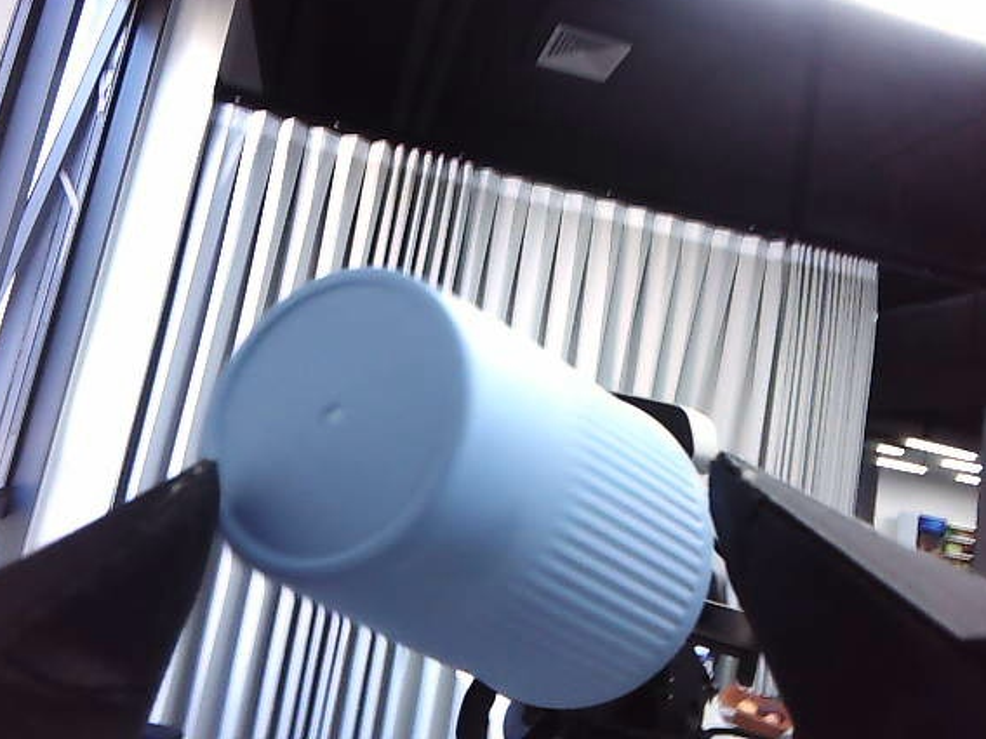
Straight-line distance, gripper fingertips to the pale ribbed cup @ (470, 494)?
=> 1.5 cm
